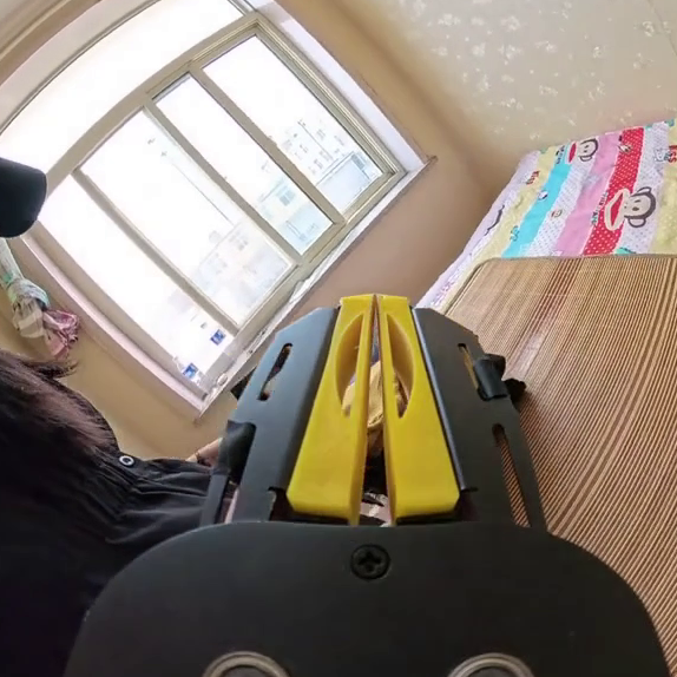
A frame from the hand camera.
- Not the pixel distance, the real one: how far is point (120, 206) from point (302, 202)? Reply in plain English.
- The segment joining point (120, 206) and point (302, 202) has a length of 103.3 centimetres.
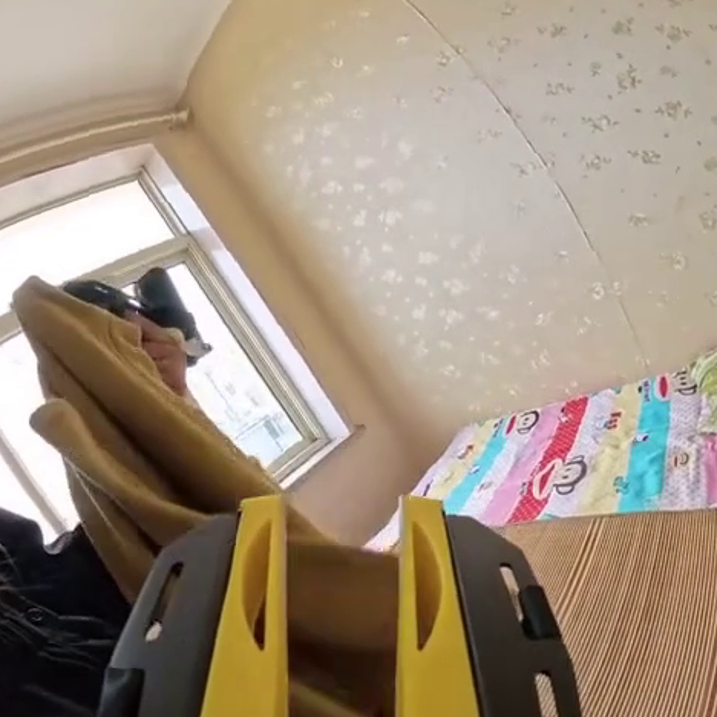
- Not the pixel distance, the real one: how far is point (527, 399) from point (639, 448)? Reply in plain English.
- The segment joining point (527, 399) and point (639, 448) has a length of 83.0 centimetres.
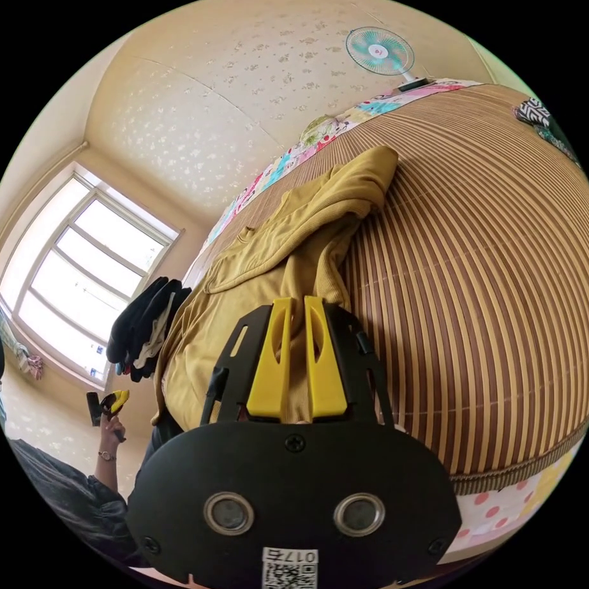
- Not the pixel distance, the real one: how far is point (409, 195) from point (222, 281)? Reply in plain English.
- The segment joining point (409, 195) and point (222, 281) has a length of 41.0 centimetres.
